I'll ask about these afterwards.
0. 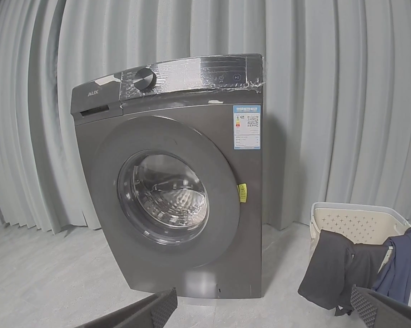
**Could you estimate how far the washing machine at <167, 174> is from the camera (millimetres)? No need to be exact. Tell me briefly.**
Around 612 mm.

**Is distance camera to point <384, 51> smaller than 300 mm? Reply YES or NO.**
NO

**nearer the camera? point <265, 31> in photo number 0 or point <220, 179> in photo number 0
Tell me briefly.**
That's point <220, 179> in photo number 0.

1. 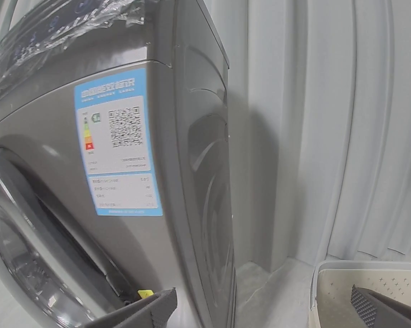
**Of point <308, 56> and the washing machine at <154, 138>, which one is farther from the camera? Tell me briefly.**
Point <308, 56>, by depth.

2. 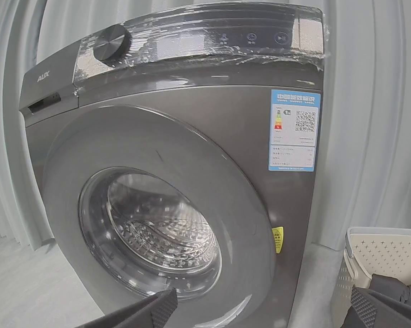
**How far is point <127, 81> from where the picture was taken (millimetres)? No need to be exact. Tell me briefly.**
261 mm or so.

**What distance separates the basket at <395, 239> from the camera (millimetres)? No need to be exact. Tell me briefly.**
The depth is 374 mm.

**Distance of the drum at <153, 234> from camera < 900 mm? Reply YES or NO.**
YES

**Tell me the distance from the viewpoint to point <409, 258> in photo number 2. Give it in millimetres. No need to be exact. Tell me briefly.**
Around 344 mm.

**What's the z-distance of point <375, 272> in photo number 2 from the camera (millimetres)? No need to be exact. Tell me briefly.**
Approximately 418 mm.

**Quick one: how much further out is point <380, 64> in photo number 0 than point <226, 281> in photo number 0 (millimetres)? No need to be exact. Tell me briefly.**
By about 130 mm.

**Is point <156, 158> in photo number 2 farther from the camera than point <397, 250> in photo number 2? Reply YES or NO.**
NO

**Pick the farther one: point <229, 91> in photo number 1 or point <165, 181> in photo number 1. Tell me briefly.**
It's point <229, 91> in photo number 1.

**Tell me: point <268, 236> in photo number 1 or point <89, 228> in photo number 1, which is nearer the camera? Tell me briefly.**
Point <89, 228> in photo number 1 is closer to the camera.

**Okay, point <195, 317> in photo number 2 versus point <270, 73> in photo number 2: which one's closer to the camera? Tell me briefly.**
Point <270, 73> in photo number 2, by the look of it.

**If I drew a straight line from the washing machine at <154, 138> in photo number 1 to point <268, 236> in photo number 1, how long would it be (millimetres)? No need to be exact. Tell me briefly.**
They're about 676 mm apart.

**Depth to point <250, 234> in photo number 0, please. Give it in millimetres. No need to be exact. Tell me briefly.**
The camera is 517 mm from point <250, 234> in photo number 0.

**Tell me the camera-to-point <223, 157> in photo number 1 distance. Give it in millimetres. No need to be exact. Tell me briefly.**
Maybe 411 mm.

